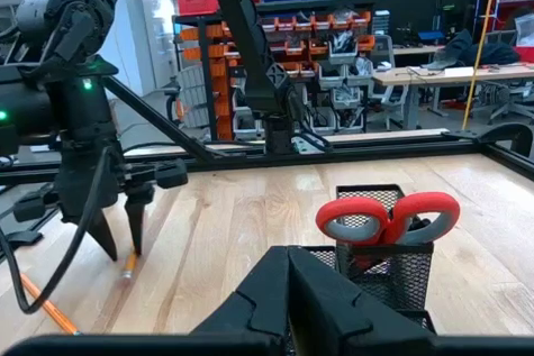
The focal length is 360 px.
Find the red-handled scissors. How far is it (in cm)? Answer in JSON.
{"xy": [383, 230], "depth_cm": 21.4}
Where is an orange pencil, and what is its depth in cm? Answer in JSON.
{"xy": [53, 312], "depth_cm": 34.4}
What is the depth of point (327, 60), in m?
2.111
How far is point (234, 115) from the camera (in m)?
2.429
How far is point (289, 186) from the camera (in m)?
0.590
